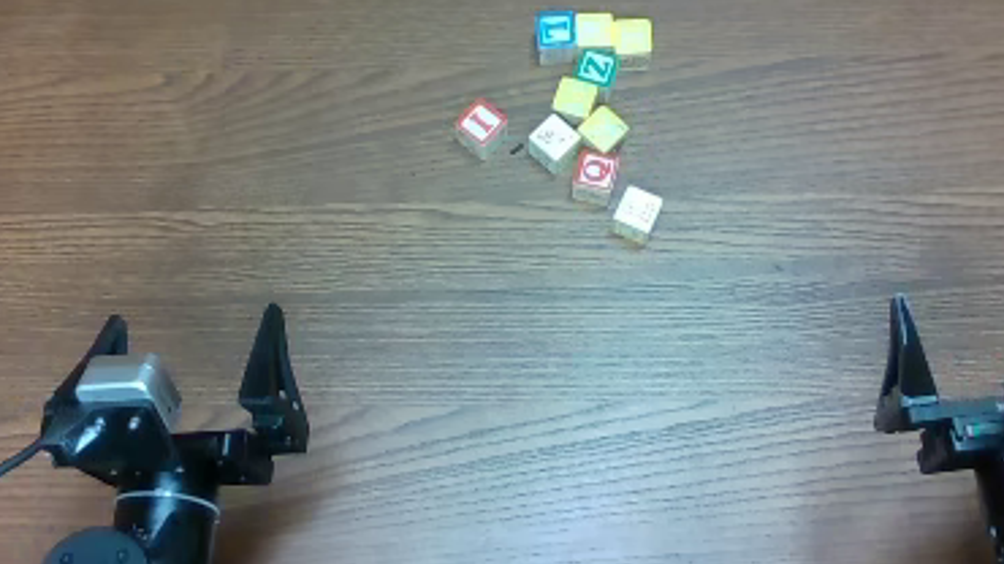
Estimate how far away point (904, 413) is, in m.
0.684
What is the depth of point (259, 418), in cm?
71.4
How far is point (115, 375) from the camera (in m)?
0.773
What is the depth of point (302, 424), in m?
0.744
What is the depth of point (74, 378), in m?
0.737
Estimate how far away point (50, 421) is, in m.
0.718
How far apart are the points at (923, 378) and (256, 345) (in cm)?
38.2
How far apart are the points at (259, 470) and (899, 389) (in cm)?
36.8
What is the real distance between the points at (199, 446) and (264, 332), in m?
0.080
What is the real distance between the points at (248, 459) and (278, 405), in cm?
3.6
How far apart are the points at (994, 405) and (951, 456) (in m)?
0.040
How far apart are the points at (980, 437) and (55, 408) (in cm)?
52.2
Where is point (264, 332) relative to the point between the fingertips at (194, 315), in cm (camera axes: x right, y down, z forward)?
5.0, 0.8, -3.2
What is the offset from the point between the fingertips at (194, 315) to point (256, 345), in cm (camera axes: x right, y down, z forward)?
4.6, 1.5, -4.1
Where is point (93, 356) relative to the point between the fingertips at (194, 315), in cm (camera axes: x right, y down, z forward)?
-5.6, 2.3, -2.1
